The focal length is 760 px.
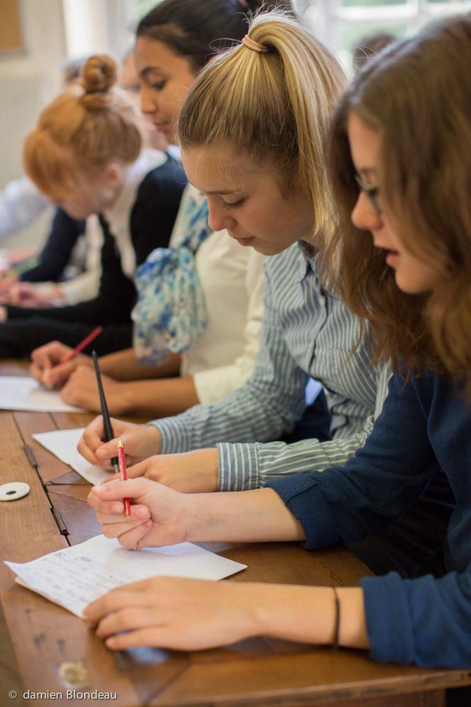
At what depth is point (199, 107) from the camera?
41.4 inches

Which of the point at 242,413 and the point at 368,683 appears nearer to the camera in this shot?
the point at 368,683

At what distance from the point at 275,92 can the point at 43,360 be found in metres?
0.94

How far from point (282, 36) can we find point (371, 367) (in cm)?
48

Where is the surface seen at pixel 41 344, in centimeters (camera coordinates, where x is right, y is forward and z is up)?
(-52, 202, 2)

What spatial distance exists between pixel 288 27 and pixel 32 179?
122cm

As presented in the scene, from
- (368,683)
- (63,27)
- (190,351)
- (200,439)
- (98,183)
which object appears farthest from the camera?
(63,27)

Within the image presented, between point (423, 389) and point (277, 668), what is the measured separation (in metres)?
0.37

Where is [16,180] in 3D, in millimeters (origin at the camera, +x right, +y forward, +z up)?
(-1203, 4176, 949)

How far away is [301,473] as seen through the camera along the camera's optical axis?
1015mm

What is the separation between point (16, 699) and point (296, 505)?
40 cm

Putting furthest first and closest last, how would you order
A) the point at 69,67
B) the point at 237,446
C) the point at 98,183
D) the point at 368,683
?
the point at 69,67
the point at 98,183
the point at 237,446
the point at 368,683

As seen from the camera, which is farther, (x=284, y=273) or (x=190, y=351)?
(x=190, y=351)

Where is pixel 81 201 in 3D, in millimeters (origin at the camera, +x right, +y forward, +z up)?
(-422, 2088, 416)

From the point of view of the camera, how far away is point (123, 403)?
4.91 feet

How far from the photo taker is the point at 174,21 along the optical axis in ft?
5.11

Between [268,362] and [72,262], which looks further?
[72,262]

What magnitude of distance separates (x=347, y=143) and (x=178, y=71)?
880mm

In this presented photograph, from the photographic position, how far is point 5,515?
40.3 inches

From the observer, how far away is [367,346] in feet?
3.41

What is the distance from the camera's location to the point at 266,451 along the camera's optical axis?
111 centimetres

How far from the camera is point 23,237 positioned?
438 cm

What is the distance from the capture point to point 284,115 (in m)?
1.02
